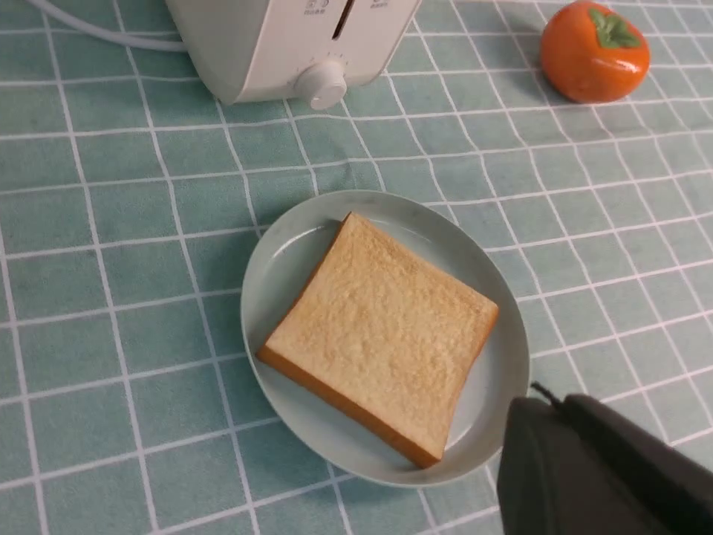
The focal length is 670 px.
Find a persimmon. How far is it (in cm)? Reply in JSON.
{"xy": [595, 50], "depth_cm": 51.9}
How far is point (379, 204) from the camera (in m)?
0.436
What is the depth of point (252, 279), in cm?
37.8
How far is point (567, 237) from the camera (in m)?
0.495
